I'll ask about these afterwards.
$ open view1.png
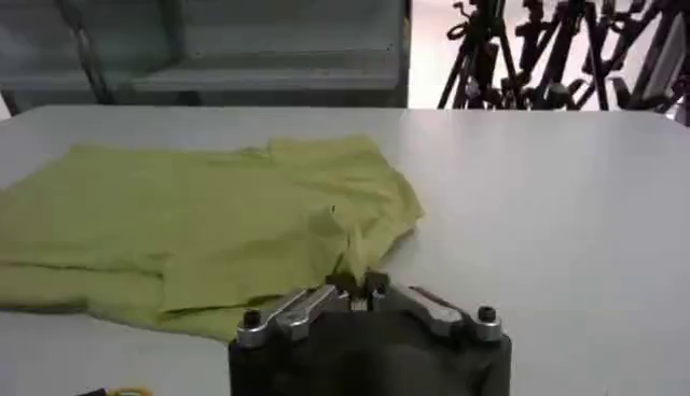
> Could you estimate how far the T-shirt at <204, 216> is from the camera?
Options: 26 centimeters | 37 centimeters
37 centimeters
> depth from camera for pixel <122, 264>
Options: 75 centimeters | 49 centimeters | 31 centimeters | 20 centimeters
31 centimeters
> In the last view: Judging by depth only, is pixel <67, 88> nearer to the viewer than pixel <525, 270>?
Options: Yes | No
No
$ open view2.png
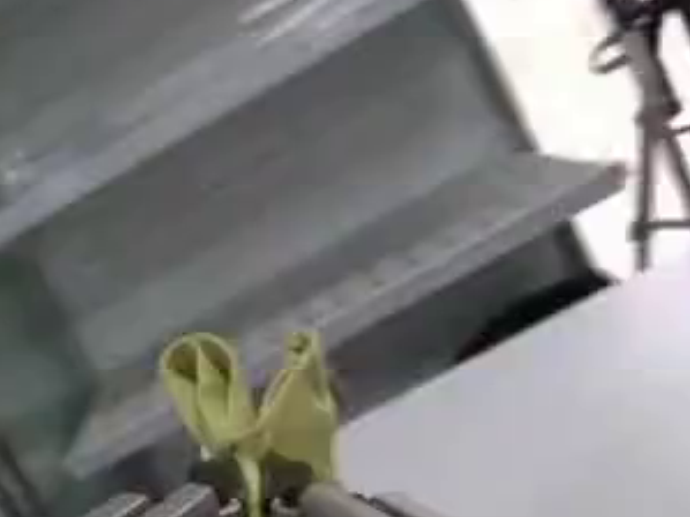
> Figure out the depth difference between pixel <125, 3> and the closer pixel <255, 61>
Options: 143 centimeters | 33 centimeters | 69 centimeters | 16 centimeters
33 centimeters
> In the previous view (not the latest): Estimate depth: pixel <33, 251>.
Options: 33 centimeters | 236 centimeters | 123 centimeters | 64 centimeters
33 centimeters
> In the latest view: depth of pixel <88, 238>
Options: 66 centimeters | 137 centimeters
137 centimeters
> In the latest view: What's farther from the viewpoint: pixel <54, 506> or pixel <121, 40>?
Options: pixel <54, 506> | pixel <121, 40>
pixel <121, 40>
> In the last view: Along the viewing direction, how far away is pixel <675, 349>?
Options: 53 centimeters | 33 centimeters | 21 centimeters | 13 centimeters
53 centimeters
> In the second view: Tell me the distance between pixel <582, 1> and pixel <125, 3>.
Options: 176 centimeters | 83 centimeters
83 centimeters
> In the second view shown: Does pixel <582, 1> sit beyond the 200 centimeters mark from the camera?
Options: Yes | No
No
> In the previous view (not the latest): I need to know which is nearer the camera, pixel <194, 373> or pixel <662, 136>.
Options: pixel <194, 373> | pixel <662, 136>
pixel <194, 373>
